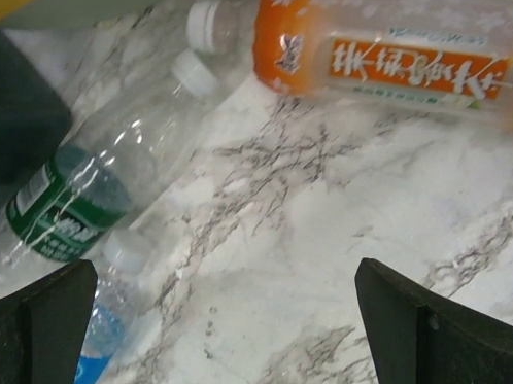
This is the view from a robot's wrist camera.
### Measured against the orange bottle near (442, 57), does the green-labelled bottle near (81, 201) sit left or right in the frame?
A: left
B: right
A

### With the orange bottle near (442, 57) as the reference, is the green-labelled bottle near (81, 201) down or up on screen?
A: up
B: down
B

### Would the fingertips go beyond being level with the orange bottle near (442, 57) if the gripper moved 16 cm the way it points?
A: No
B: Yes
B

